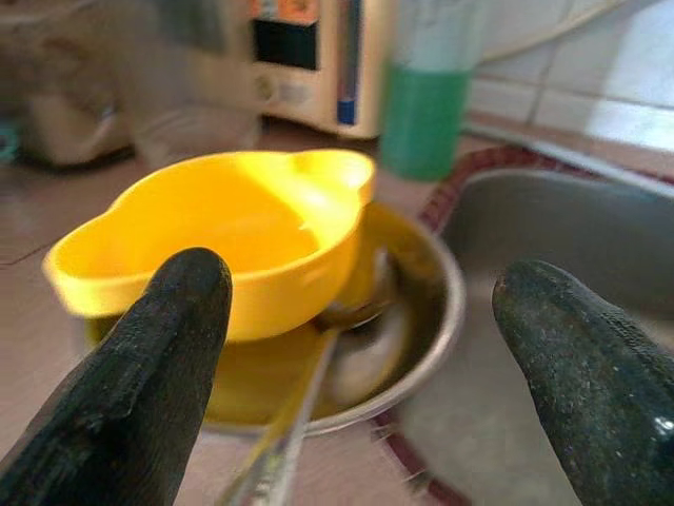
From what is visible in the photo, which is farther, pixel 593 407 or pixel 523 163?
pixel 523 163

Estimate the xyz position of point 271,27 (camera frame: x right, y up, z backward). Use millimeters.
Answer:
(-51, 170, -318)

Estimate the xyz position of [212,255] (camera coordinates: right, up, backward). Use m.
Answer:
(-0.029, -0.001, -0.095)

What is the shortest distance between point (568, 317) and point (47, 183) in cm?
34.7

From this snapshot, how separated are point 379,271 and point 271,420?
3.65 inches

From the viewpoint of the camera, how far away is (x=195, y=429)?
0.080 m

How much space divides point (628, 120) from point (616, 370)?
1.419ft

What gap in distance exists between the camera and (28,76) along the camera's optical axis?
0.266 m

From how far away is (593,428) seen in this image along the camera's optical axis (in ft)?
0.224

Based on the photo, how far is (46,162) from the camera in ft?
1.074

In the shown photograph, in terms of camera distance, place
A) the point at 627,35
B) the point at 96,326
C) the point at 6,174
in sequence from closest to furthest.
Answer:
the point at 96,326 < the point at 6,174 < the point at 627,35

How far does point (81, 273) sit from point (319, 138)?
24.9 cm

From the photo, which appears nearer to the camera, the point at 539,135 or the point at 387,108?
the point at 387,108

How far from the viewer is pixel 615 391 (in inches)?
2.51

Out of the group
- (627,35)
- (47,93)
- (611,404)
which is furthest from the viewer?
(627,35)

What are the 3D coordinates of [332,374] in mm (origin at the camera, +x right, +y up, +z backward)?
(-3, -53, -186)

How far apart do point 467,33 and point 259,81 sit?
168mm

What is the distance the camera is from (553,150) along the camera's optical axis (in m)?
0.372

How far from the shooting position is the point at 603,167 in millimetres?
359

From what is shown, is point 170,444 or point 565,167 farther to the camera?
point 565,167

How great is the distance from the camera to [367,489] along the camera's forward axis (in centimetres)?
14.9

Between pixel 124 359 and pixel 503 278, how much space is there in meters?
0.080

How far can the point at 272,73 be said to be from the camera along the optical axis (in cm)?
33.9
